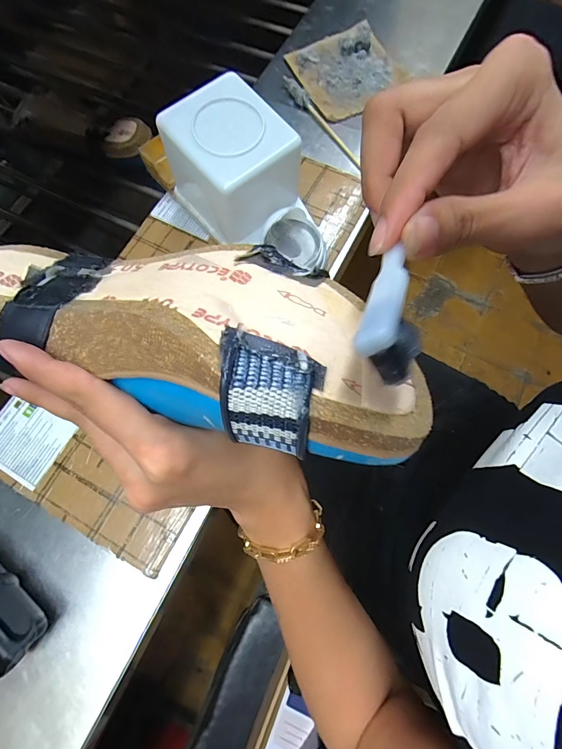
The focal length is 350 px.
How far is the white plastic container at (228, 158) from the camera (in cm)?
35.1
